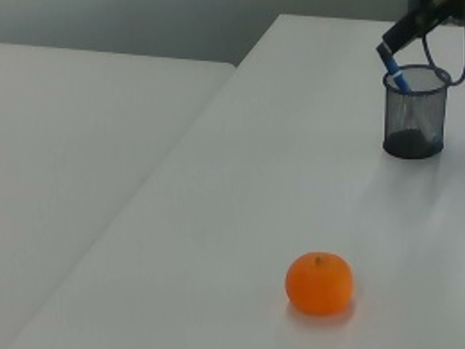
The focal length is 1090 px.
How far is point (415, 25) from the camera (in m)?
1.31
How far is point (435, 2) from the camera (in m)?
1.31
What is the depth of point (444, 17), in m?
1.34
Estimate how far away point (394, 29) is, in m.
1.34
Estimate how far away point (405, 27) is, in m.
1.33
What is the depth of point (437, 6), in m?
1.31
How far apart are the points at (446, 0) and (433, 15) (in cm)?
2.8
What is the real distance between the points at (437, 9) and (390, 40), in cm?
6.8
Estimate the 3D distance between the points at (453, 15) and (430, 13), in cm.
3.0
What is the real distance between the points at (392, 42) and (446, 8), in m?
0.08
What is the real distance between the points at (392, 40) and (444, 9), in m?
0.07
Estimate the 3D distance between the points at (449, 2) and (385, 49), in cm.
11.4
